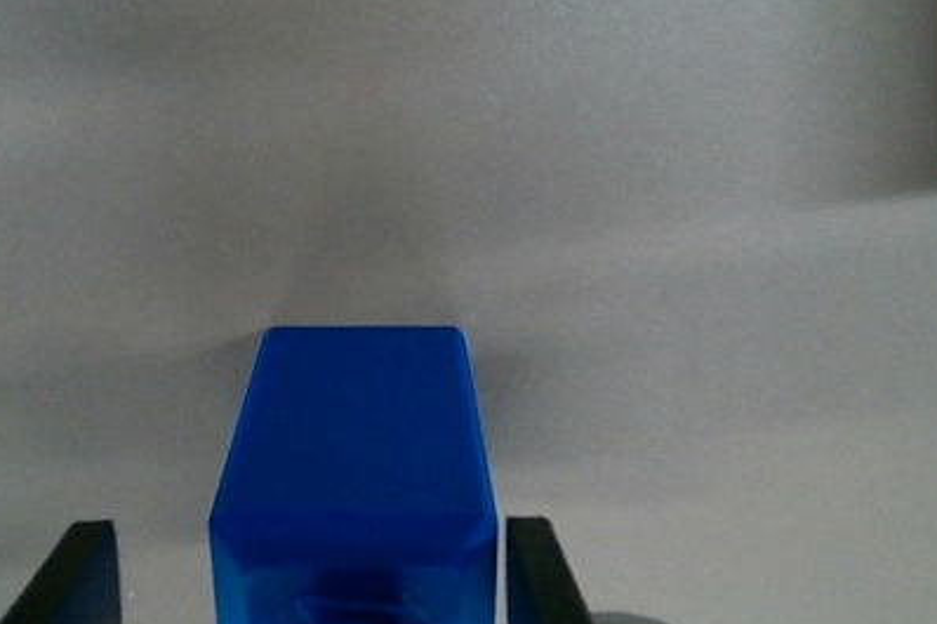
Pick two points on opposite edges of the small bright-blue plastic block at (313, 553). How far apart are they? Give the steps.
Actual span ~ 4.2 cm
Endpoints: (213, 553), (495, 553)
Span in pixels = 495 - 213 = 282 px
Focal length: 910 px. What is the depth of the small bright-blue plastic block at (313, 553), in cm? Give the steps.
Depth = focal length * actual span / span in pixels = 910 * 4.2 / 282 = 13.6 cm
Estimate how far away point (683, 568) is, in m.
0.214
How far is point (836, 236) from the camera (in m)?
0.191
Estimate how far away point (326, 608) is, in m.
0.132
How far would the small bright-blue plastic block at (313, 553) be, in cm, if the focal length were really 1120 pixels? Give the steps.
Depth = focal length * actual span / span in pixels = 1120 * 4.2 / 282 = 16.7 cm
